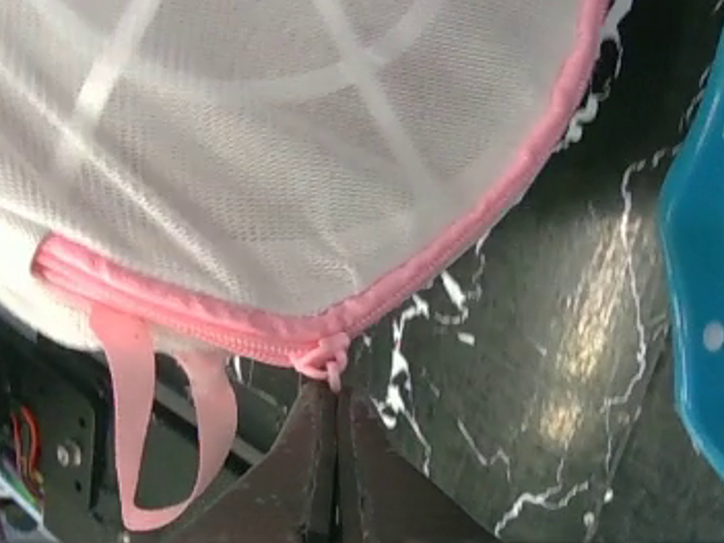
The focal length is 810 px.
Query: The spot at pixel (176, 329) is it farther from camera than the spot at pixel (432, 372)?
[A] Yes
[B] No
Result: [B]
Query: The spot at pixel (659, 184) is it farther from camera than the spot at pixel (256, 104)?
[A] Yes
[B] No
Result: [A]
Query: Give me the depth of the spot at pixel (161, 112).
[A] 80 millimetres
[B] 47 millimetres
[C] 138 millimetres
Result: [C]
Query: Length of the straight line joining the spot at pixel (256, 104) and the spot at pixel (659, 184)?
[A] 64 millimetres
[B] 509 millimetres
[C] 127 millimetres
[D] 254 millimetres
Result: [C]
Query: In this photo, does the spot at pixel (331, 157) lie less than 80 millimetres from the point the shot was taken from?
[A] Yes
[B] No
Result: [B]
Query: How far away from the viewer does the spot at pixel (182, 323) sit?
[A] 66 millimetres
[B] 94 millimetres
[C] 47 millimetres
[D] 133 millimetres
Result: [D]
